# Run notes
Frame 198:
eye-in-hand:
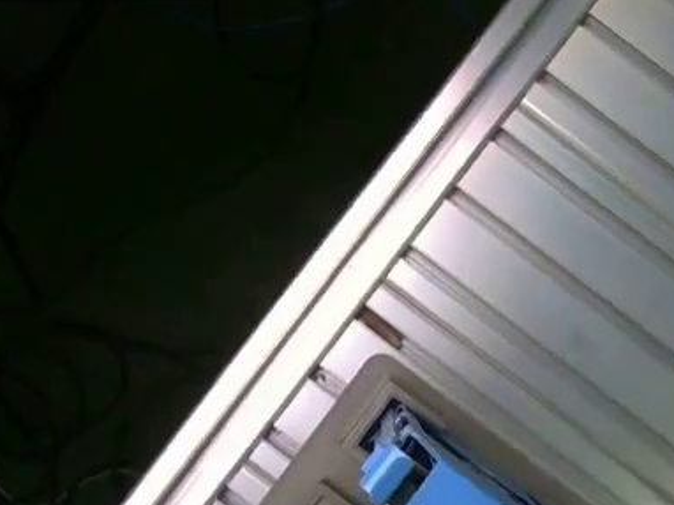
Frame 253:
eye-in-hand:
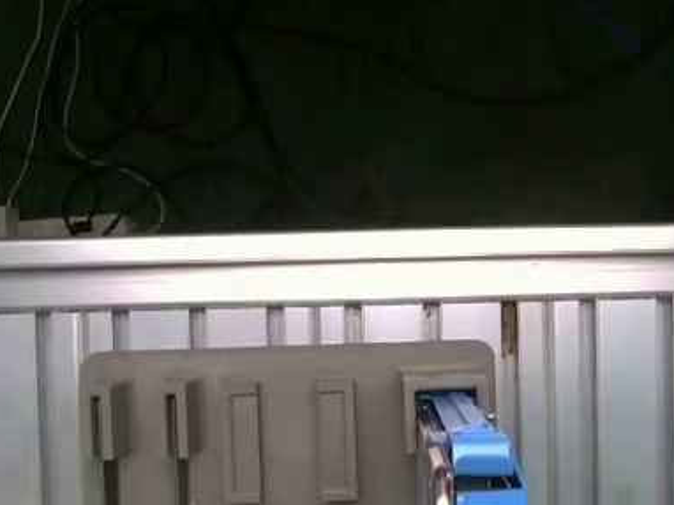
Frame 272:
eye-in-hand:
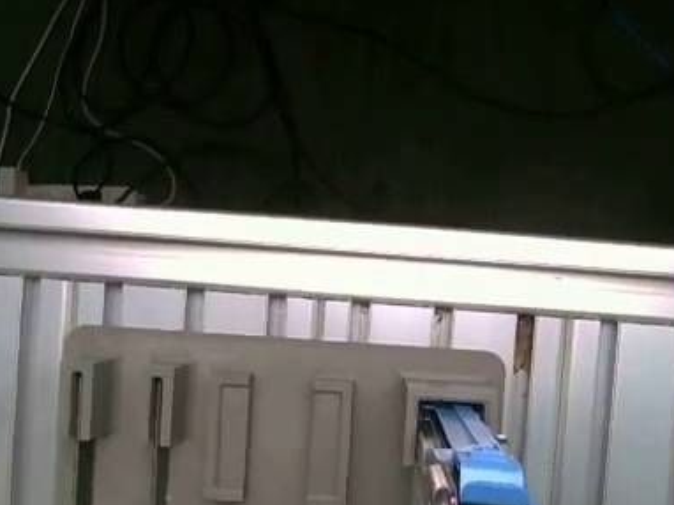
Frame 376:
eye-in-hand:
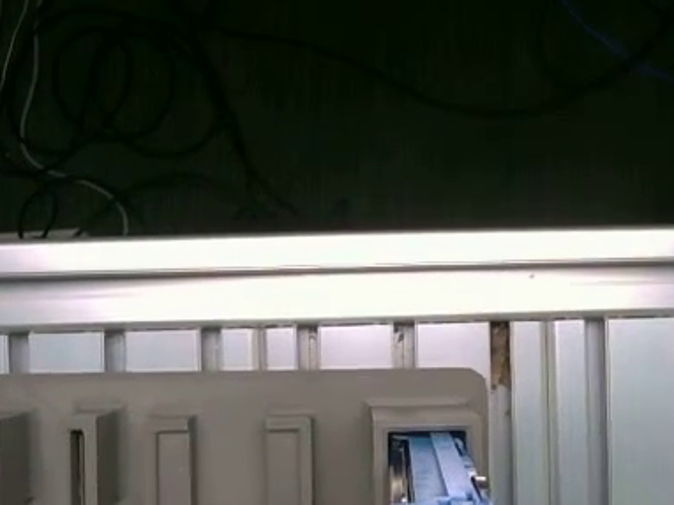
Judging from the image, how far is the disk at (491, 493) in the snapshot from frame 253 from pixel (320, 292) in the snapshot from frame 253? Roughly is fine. 0.18m
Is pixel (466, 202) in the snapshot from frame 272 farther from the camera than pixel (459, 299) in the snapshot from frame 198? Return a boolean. true
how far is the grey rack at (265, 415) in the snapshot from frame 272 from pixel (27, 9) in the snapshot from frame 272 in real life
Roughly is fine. 1.15m
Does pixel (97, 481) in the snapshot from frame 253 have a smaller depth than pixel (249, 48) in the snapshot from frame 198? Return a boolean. true
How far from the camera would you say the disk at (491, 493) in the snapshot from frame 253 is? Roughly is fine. 0.19m
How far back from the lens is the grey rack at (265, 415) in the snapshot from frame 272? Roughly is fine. 0.32m
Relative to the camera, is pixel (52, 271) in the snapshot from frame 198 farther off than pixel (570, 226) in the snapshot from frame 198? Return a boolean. true
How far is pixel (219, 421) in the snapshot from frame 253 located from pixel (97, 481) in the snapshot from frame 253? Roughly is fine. 0.07m
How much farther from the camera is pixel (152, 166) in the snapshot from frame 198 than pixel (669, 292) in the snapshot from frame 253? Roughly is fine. 0.88m
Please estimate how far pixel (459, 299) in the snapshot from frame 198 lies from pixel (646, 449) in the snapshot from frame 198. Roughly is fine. 0.13m
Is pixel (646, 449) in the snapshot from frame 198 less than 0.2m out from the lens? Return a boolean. false
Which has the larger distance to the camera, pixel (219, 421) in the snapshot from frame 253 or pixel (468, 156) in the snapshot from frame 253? pixel (468, 156) in the snapshot from frame 253
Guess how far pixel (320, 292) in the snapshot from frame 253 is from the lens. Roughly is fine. 0.36m
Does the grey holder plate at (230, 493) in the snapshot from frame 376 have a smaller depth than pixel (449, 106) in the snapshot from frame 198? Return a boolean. true
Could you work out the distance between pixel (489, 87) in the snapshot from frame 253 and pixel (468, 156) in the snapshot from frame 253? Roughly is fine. 0.12m
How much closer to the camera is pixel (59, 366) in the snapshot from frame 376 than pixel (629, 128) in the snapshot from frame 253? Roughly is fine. 0.87m
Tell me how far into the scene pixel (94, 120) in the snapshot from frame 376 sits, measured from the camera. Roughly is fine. 1.16m
